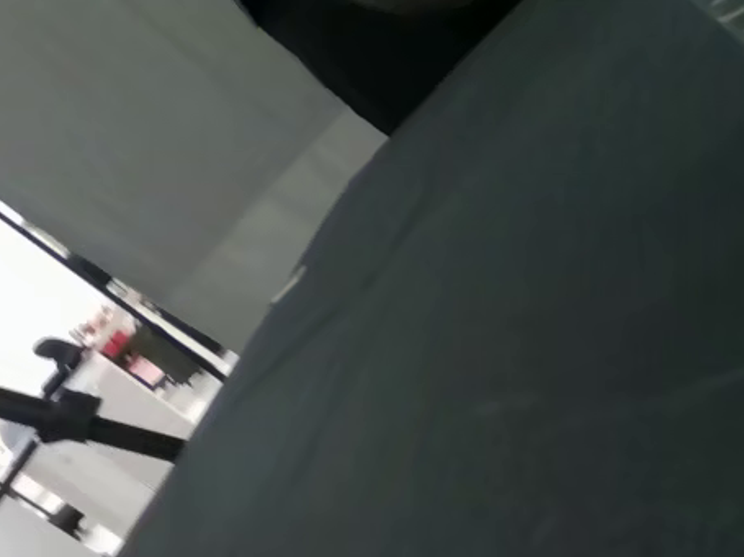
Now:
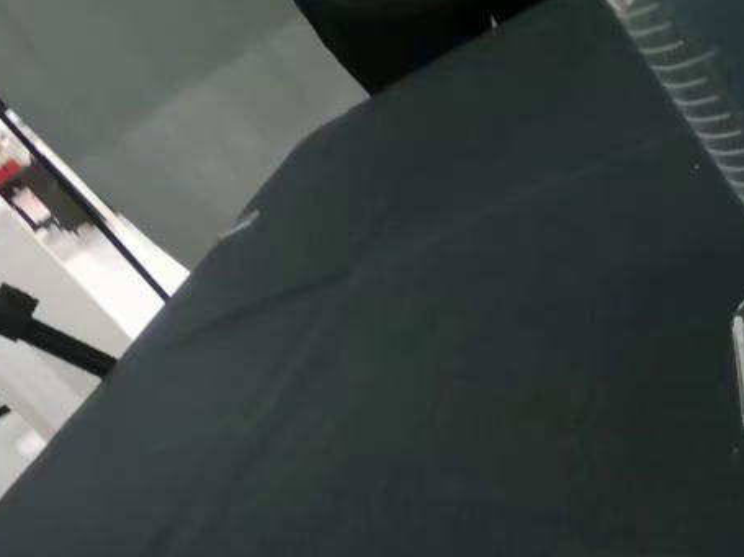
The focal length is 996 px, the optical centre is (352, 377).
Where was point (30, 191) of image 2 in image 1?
[143, 358]
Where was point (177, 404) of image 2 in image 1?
[237, 453]
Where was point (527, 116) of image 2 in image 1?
[540, 68]
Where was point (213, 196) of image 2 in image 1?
hidden
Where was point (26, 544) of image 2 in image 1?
out of view
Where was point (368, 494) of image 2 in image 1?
[414, 453]
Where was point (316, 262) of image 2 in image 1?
[356, 279]
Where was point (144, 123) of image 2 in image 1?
[216, 250]
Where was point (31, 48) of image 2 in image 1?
[100, 206]
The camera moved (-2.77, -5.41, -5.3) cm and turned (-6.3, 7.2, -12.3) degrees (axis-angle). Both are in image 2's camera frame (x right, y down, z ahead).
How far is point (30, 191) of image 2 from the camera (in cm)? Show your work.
Match in image 1: (143, 358)
Lens distortion: small
Corrected for the turn = (143, 358) rotated by (6.3, -7.2, 12.3) degrees = (27, 186)
Disparity in y = 186 − 191 = -5 px, too small to triangulate
Estimated depth ≈ 649.5 cm
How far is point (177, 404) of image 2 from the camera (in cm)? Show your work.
Match in image 1: (237, 453)
Lens distortion: small
Corrected for the turn = (237, 453) rotated by (6.3, -7.2, 12.3) degrees = (106, 304)
Disparity in y = 304 − 404 = -100 px
Pixels from centre = 304 − 377 = -73 px
Depth = (focal length × move down − pixels from centre × move ahead) ÷ disparity = (996 × (-5.41) − (-73) × (-5.3)) ÷ (-100) = (-5388.36 − 386.9) ÷ (-100) = -5775.26 ÷ (-100) = 57.8 cm
